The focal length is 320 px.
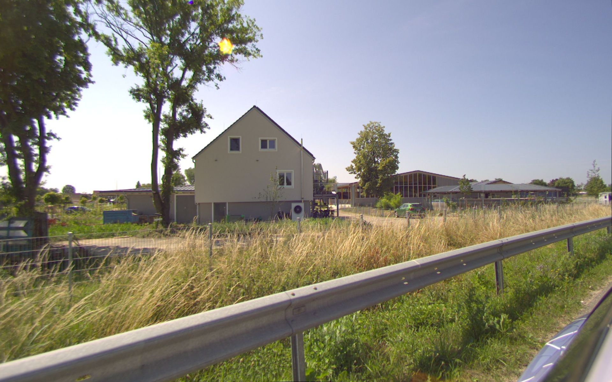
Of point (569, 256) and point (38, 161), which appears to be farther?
point (38, 161)

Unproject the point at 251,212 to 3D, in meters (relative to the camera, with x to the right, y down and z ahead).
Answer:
(-4.66, 2.25, 29.36)

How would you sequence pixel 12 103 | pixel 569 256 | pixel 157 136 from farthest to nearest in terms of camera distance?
pixel 157 136 > pixel 12 103 > pixel 569 256

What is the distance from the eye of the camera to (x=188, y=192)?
2957 cm

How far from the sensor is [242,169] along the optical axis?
29.0 meters

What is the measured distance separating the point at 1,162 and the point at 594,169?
43511 mm

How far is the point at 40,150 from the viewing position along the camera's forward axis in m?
18.0

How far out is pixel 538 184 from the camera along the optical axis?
1676 inches

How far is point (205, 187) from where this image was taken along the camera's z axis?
93.9 feet

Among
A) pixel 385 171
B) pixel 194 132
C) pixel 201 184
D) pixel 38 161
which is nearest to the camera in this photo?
pixel 38 161

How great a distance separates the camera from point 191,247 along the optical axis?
610 inches

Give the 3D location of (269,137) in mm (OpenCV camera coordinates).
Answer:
(-3006, -4422, 29506)

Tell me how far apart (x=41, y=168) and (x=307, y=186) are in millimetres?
19296

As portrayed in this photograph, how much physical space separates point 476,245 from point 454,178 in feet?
223

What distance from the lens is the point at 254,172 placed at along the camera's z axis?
29162 millimetres

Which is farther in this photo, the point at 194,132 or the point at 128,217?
the point at 128,217

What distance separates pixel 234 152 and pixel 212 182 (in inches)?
134

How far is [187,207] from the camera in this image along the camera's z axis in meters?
29.8

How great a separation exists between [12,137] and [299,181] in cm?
2008

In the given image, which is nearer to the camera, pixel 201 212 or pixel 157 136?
pixel 157 136

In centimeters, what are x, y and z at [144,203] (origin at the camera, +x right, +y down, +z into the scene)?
(-1457, 142, 2926)

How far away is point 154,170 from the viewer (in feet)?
70.3

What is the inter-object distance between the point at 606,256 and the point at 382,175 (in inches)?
1757
